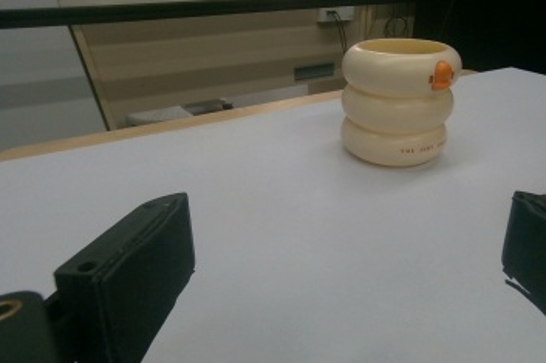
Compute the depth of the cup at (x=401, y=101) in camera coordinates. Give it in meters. Approx. 0.277 meters
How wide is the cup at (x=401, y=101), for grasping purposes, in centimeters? Approx. 9.6 centimeters
